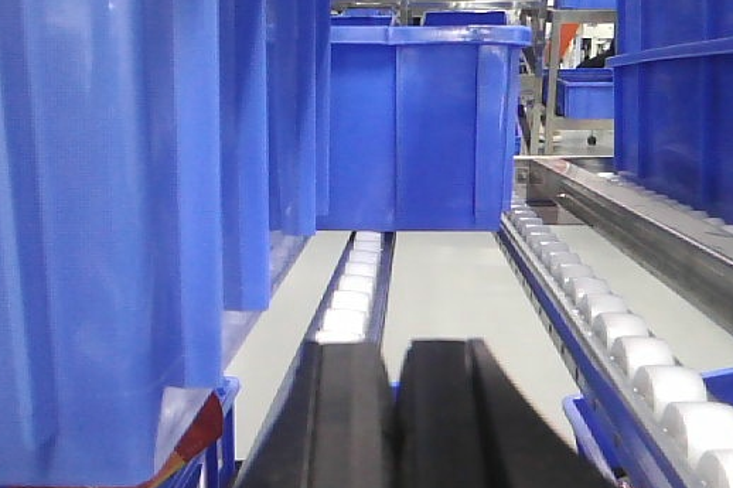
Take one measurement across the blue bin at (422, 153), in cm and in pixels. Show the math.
Real span ≈ 17.1 cm
Edges: (417, 228), (432, 28)
Span in the image = √((432 - 417)² + (228 - 28)²) = 201 px
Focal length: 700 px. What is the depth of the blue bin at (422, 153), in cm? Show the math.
Depth = focal length · real span / span in the image = 700 · 17.1 / 201 = 59.6 cm
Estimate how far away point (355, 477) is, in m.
0.079
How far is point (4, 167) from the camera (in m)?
0.169
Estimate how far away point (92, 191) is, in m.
0.179
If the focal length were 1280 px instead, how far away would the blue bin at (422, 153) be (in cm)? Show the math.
Depth = focal length · real span / span in the image = 1280 · 17.1 / 201 = 108.9 cm
